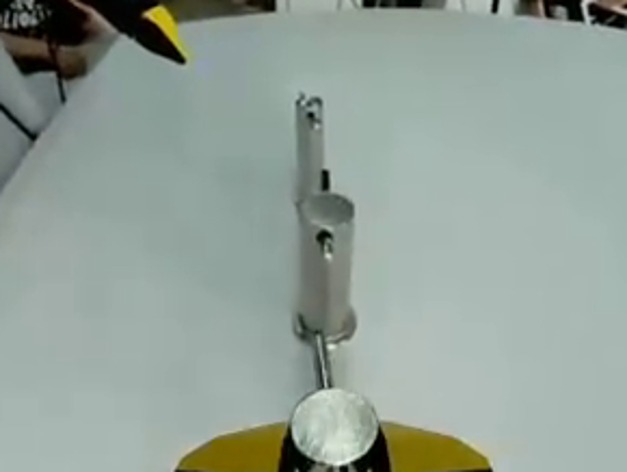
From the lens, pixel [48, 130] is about 14 inches away.
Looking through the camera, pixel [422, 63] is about 17 inches away.
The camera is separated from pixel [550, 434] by 6 inches.
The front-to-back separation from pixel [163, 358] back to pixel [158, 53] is 4 inches.
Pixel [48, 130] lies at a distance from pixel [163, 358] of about 11 inches.
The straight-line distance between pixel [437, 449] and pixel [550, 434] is 4 inches.
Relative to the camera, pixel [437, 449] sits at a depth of 4 inches.
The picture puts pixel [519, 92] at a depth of 15 inches.
